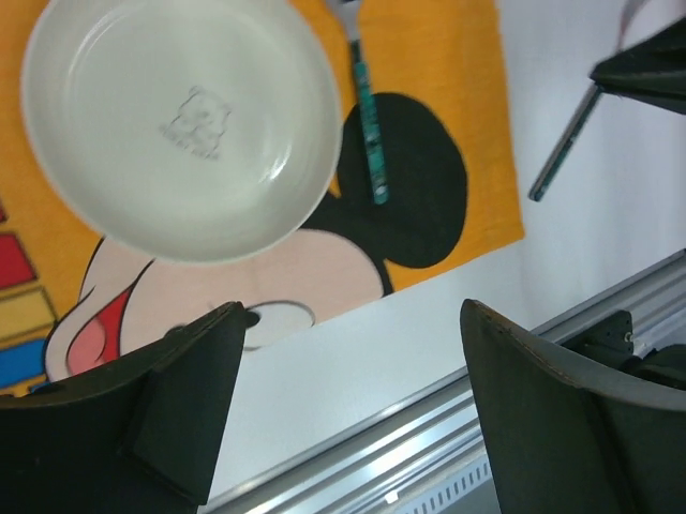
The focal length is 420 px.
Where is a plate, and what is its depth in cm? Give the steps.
Position in the image: (182, 123)
Endpoints: (27, 131), (341, 131)
Apparent span = 341 - 27 = 314 px
True span ≈ 19.8 cm
Depth = focal length · true span / apparent span = 420 · 19.8 / 314 = 26.5 cm
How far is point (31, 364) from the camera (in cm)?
28.0
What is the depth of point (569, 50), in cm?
44.3
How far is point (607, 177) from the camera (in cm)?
50.4
